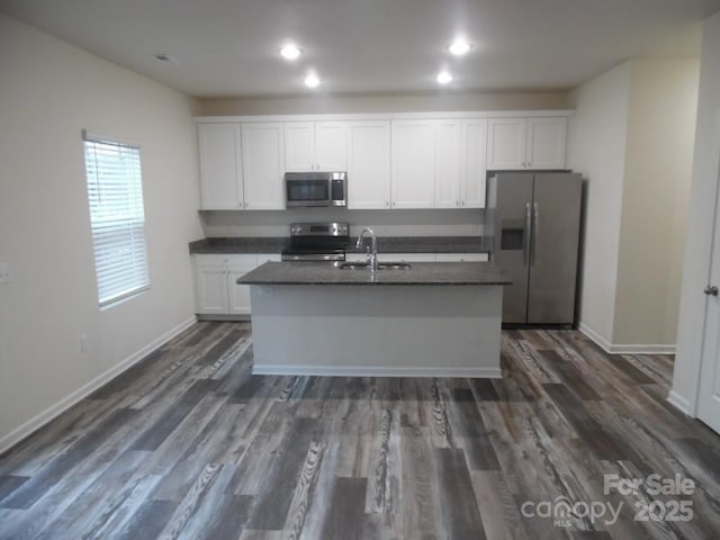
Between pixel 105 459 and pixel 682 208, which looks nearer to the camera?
pixel 105 459

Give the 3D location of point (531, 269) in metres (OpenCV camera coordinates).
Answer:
(1.81, -0.01, 4.77)

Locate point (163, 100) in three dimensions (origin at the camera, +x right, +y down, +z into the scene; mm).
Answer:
(-1963, -1693, 4520)

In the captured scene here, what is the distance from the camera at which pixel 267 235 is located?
5617 mm

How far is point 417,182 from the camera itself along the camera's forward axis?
203 inches

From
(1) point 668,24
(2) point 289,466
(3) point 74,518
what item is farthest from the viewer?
(1) point 668,24

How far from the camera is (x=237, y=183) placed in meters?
5.27

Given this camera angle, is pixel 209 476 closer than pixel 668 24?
Yes

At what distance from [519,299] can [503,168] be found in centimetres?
148

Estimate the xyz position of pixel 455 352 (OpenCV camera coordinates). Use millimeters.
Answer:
(755, 657, 3590)

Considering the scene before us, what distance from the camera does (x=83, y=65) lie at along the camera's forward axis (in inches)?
132

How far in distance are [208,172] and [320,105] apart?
152 cm

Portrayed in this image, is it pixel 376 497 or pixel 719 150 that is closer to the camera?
pixel 376 497

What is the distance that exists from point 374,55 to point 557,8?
56.4 inches

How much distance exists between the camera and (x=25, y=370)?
9.15ft

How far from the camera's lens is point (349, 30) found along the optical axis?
9.95 ft

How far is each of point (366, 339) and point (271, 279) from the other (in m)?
0.89

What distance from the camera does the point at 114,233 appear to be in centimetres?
374

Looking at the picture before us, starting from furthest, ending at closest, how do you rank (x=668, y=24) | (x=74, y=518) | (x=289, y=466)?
1. (x=668, y=24)
2. (x=289, y=466)
3. (x=74, y=518)

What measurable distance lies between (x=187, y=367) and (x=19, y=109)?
7.28ft

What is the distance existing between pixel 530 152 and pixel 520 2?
8.68 ft

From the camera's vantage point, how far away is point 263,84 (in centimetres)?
458

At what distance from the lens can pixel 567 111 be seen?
4914mm
